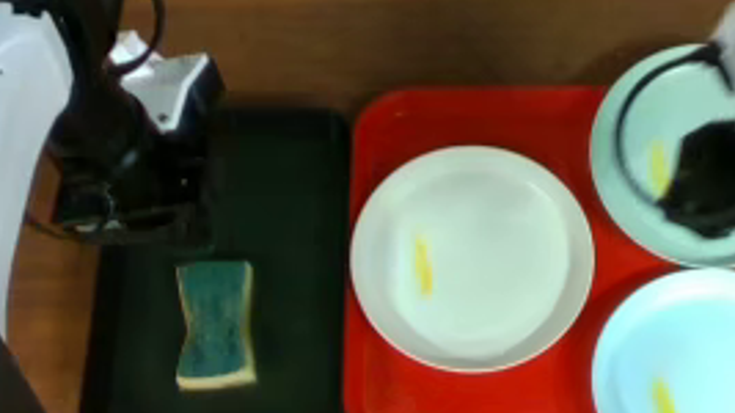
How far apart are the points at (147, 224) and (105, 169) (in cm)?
5.9
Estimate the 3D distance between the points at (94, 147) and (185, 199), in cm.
6.1
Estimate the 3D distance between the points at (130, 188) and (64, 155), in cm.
4.7
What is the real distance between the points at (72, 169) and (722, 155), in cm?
37.1
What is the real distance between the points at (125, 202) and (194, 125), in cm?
6.3
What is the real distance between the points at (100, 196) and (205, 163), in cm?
6.3
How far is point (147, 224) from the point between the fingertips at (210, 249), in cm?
8.2
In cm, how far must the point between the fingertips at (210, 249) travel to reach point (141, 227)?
8.6
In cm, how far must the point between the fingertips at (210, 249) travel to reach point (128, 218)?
10.0
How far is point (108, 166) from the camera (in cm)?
70.4
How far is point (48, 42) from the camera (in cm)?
57.8
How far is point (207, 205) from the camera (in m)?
0.73
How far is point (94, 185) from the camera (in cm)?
71.5
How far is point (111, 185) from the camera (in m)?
0.72
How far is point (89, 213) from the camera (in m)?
0.75
